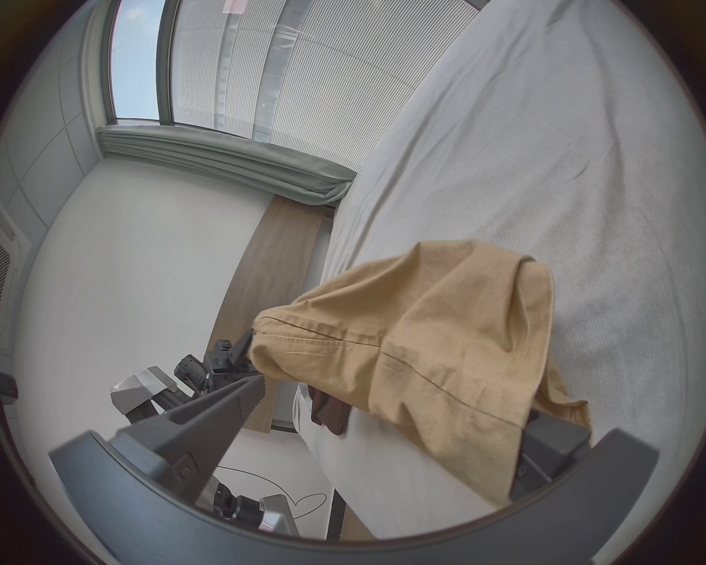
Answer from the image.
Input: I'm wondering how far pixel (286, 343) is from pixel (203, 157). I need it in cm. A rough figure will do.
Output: roughly 152 centimeters
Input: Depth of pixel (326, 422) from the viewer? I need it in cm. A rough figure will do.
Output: roughly 39 centimeters
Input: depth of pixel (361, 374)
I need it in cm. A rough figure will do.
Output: roughly 22 centimeters
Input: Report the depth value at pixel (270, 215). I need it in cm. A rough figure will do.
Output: roughly 118 centimeters
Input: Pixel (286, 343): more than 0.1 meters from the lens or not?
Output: yes
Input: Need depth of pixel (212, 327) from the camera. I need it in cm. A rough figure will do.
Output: roughly 83 centimeters
